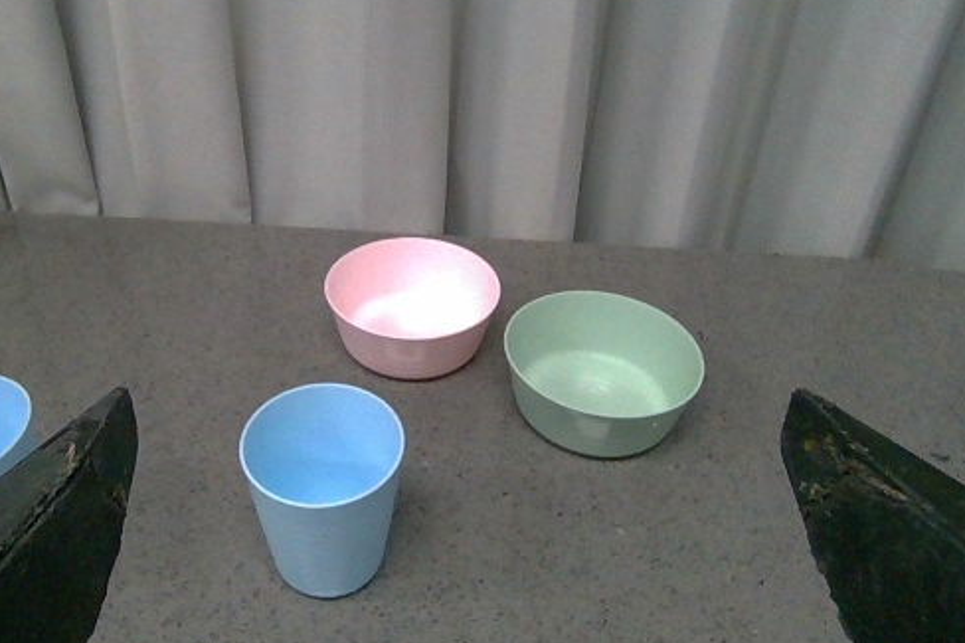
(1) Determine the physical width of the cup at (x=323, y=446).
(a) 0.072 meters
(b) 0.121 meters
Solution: a
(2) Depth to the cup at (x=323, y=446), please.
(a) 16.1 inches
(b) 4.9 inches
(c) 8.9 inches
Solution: a
